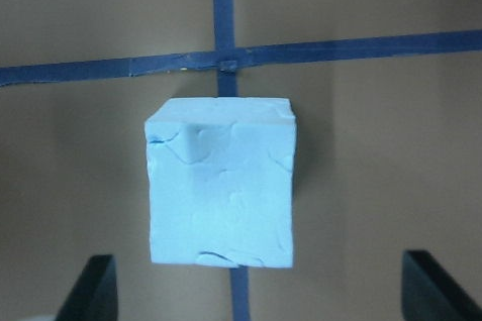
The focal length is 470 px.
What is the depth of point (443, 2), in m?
0.22
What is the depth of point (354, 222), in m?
0.24
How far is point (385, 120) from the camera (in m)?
0.23
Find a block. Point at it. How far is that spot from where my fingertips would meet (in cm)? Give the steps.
Where the fingertips would meet: pixel (255, 261), depth ≈ 16.0 cm
Block: pixel (220, 152), depth ≈ 18.2 cm
Ahead = object depth − fingertip depth = 18.2 − 16.0 = 2.2 cm
Right of the fingertips ≈ -1.2 cm
Down from the fingertips ≈ -3.4 cm
Distance = √(ahead² + right² + down²) = √(2.2² + (-1.2)² + (-3.4)²) = 4.2 cm
